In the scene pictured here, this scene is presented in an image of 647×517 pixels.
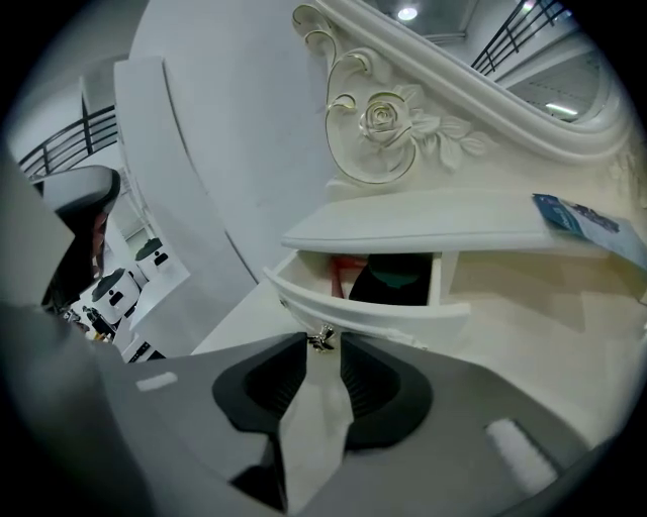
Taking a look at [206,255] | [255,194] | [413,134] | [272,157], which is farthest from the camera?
[206,255]

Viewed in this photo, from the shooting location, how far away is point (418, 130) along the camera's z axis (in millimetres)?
130

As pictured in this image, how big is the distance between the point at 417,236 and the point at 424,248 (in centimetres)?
1.0

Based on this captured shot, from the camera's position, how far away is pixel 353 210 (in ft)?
0.59

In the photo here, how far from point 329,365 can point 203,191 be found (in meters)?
0.79

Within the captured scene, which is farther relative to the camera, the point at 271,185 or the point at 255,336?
the point at 271,185

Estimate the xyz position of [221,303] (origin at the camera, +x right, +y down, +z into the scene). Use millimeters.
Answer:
(-502, 226, 661)

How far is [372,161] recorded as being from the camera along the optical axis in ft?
0.58

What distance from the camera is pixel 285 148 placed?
28.1 cm

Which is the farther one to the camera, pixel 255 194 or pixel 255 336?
pixel 255 194

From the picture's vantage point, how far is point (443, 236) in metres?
0.09

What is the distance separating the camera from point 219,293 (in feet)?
2.14

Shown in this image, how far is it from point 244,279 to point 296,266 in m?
0.72

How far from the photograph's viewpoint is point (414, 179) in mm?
166

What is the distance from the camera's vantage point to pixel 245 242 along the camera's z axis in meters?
0.62

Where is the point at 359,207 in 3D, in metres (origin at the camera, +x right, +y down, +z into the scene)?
(0.046, -0.064, 0.185)

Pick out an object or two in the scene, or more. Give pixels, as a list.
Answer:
- open drawer (356,310)

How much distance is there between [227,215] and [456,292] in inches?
28.67
